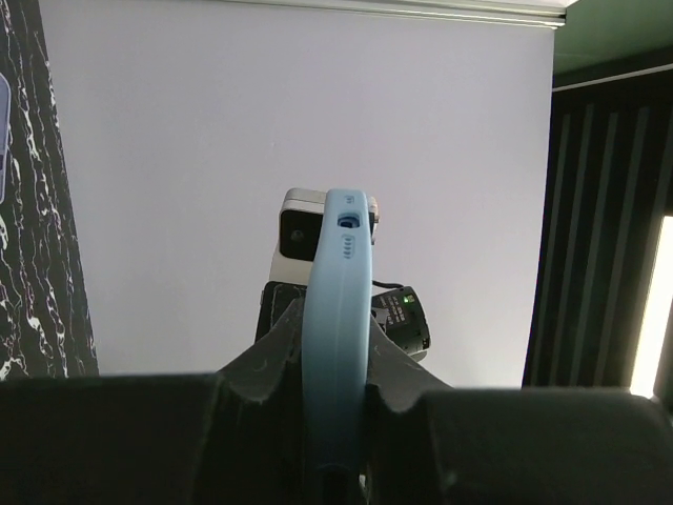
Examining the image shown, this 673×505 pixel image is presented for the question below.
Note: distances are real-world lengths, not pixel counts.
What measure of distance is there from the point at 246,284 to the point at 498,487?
2.665ft

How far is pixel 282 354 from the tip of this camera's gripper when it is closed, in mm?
57

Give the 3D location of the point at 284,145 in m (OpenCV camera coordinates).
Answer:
(-0.101, -0.209, 0.775)

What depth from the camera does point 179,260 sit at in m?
0.775

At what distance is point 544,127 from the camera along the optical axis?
0.881 m

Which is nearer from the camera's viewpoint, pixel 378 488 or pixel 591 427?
pixel 591 427

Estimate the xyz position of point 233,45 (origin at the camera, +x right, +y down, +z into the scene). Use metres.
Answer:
(-0.183, -0.371, 0.716)

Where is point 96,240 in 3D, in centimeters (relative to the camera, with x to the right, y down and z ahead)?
(-43.3, -2.9, 72.8)

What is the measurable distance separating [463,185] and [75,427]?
2.951 ft

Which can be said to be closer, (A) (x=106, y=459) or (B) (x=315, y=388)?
(A) (x=106, y=459)

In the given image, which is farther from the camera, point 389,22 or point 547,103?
point 547,103

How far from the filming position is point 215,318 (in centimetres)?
81.7

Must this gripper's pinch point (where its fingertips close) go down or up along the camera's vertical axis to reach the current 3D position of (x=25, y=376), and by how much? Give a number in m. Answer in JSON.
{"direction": "down", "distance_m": 0.121}

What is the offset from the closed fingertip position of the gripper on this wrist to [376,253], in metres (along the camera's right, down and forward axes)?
(0.084, -0.026, 0.714)

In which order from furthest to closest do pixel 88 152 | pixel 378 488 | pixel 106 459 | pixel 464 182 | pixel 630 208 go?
pixel 630 208
pixel 464 182
pixel 88 152
pixel 378 488
pixel 106 459

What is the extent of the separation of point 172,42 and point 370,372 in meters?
0.778

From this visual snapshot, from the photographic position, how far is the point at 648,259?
184.0 cm

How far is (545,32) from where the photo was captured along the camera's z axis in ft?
2.752

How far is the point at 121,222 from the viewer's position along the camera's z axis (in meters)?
0.734

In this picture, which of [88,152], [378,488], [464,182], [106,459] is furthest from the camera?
[464,182]

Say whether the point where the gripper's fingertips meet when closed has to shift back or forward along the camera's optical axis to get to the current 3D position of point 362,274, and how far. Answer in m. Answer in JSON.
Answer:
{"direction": "back", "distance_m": 0.057}

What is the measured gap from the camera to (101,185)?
71.2 cm

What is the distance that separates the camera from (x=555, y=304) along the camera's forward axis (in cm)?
235.0

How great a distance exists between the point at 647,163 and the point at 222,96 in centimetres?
193.1

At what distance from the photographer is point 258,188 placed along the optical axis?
78.1 centimetres

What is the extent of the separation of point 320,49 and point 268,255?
0.397 meters

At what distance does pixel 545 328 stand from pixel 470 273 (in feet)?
6.021
